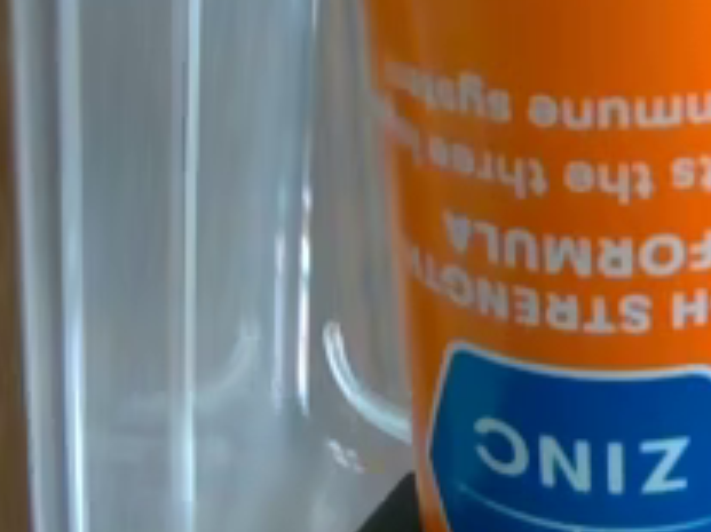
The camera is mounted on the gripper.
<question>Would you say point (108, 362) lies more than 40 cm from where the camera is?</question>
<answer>no</answer>
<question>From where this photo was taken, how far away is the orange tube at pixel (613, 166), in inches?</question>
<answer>2.2 in</answer>
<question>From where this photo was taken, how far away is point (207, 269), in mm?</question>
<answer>224 mm</answer>
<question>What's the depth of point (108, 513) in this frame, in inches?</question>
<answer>10.0 in</answer>
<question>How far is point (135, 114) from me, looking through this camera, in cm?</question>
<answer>21.2 cm</answer>
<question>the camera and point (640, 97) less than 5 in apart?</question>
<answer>yes</answer>
